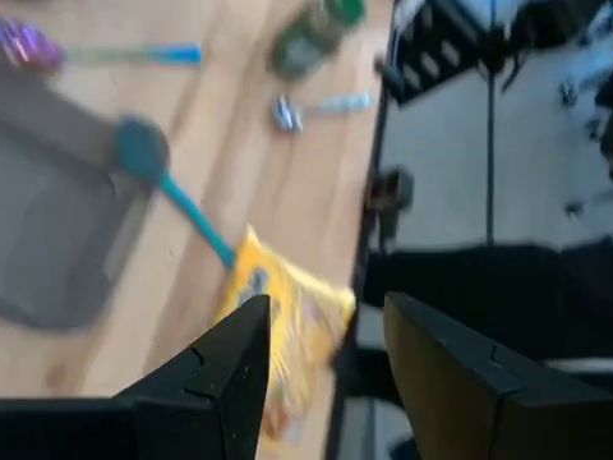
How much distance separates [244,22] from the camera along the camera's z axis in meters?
0.435

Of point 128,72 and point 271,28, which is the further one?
point 271,28

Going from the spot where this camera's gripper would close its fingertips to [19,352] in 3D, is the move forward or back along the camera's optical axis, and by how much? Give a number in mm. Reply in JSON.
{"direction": "forward", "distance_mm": 138}

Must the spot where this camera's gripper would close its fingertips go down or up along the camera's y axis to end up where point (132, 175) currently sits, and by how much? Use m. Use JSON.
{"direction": "up", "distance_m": 0.063}

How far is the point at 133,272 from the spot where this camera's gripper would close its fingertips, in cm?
23.7

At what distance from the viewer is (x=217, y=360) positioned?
6.8 centimetres

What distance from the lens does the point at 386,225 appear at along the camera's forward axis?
1.534 feet

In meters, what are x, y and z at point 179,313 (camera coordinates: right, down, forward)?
(-0.100, 0.066, 0.319)

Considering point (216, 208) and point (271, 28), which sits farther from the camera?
point (271, 28)

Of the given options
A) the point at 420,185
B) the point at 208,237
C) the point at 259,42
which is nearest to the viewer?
the point at 208,237

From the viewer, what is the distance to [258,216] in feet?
1.276

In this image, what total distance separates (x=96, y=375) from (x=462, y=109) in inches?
108.26

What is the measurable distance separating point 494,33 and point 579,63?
3800 mm

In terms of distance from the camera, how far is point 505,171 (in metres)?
2.800

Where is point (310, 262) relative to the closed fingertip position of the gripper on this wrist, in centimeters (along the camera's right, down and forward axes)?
(-0.1, 1.3, 31.0)

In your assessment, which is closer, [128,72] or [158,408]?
[158,408]

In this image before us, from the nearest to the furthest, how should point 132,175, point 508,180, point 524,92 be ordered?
point 132,175 → point 508,180 → point 524,92

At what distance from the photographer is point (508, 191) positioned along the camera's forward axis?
9.106 feet

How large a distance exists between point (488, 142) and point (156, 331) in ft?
9.331

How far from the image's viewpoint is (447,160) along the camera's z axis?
237.0 centimetres

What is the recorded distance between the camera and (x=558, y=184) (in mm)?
3355

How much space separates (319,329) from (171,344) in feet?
0.418

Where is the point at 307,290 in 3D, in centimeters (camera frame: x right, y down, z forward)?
(0.0, 5.5, 37.2)

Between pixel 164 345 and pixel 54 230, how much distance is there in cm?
11.4

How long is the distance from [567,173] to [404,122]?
2.139m

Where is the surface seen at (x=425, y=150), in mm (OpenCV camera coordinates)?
(634, -426, 2249)

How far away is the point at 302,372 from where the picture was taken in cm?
34.2
